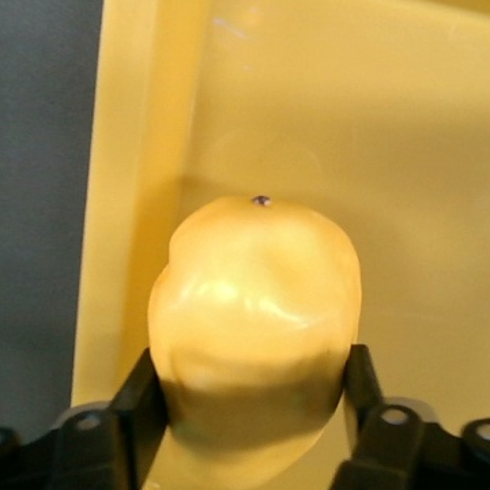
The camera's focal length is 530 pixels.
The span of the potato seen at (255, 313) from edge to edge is 5.4 centimeters.
